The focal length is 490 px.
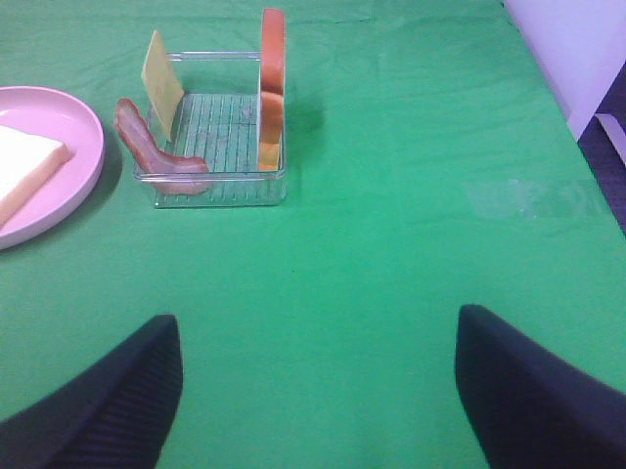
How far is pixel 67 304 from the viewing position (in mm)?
387

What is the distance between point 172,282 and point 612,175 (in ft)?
1.652

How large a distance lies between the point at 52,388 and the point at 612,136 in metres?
0.680

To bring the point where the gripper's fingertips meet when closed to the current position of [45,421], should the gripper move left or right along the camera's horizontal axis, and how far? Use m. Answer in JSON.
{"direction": "left", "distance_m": 0.040}

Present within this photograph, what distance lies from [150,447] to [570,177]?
49.9 cm

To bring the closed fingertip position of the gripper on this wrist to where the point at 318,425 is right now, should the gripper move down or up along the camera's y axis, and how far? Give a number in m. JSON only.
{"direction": "down", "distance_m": 0.110}

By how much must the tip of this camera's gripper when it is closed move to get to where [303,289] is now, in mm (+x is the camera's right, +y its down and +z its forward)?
(-8, 29, 280)

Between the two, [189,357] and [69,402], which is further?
[189,357]

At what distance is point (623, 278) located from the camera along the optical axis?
41.8 centimetres

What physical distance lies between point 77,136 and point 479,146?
414 mm

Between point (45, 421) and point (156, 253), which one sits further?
point (156, 253)

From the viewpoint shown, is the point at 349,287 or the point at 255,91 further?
the point at 255,91

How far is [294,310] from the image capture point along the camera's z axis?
38.9 centimetres

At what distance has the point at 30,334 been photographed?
37.0 centimetres

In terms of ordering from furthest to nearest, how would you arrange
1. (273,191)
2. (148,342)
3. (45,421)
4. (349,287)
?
(273,191), (349,287), (148,342), (45,421)

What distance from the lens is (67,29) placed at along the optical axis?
25.06 inches

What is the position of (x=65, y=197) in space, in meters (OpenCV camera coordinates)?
(-0.226, -0.017, 0.450)

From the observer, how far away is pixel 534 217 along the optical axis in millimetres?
459

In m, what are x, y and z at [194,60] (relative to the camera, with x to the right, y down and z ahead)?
(-0.132, -0.175, 0.547)

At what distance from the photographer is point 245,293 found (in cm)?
39.7

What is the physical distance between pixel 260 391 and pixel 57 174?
0.947 feet

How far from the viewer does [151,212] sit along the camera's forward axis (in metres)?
0.448

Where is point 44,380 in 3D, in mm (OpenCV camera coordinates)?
(-189, 115, 348)

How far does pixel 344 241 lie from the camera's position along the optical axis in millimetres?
434

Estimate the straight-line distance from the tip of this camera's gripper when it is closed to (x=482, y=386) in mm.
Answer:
39

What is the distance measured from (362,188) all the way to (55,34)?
0.455m

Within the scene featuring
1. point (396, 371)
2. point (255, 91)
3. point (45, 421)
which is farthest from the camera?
point (255, 91)
